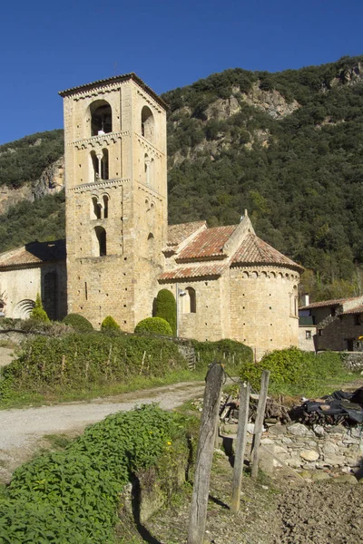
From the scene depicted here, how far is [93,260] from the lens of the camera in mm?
30672

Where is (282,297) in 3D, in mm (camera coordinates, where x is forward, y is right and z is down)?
(30609, 5879, 1503)

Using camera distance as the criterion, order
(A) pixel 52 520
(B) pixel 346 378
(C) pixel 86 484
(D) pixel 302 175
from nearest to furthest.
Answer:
1. (A) pixel 52 520
2. (C) pixel 86 484
3. (B) pixel 346 378
4. (D) pixel 302 175

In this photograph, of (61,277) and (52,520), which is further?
(61,277)

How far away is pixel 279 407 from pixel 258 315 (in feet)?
50.3

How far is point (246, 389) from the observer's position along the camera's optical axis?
10938 mm

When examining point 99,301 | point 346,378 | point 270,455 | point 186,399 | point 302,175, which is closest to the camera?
point 270,455

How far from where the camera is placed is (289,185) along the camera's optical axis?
76.4 meters

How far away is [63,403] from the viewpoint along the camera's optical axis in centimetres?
1491

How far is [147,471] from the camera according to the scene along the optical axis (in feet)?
27.3

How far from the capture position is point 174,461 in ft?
30.4

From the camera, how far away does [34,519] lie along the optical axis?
18.6 ft

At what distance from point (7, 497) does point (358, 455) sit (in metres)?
9.47

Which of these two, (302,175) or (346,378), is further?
(302,175)

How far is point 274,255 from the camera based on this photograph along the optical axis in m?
31.3

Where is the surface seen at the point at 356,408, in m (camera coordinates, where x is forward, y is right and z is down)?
(14.67, 4.87, 3.80)

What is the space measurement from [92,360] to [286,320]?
629 inches

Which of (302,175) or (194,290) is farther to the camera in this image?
(302,175)

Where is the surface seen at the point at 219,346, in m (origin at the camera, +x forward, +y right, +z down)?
(26.11, 1.87, 3.71)

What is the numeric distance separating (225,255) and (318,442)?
17.5m

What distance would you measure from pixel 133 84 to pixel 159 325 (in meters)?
14.2

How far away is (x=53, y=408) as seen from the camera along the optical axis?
14.0m

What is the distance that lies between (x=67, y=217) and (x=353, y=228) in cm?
4565
